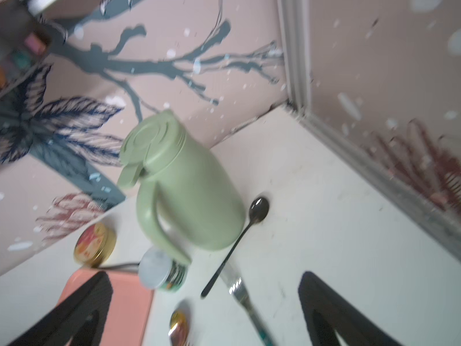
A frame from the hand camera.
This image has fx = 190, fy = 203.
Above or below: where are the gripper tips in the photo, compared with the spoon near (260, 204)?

below

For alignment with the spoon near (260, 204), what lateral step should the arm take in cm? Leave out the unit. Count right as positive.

+10.7

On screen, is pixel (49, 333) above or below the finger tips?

below

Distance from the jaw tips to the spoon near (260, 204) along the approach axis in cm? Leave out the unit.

25.3

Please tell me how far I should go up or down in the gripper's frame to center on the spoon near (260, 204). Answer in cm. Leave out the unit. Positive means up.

-13.7

